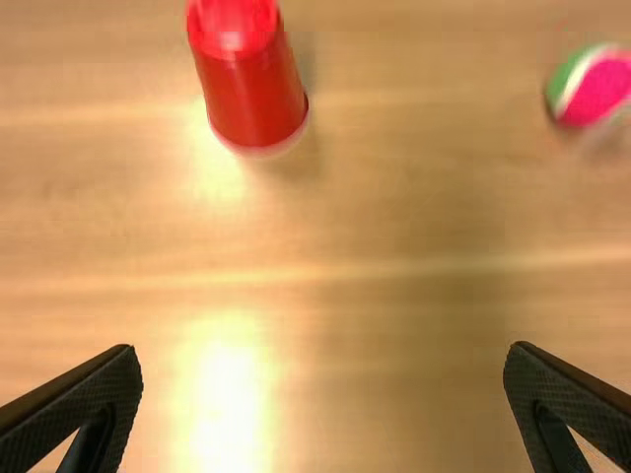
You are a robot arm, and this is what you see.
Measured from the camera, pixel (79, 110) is 14.1 inches away.
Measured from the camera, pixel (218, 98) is 11.6 inches away.
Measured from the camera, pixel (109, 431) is 2.7 inches away.
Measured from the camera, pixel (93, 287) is 12.7 inches away.
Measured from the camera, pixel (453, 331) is 12.5 inches away.
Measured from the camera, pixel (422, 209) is 13.4 inches away.
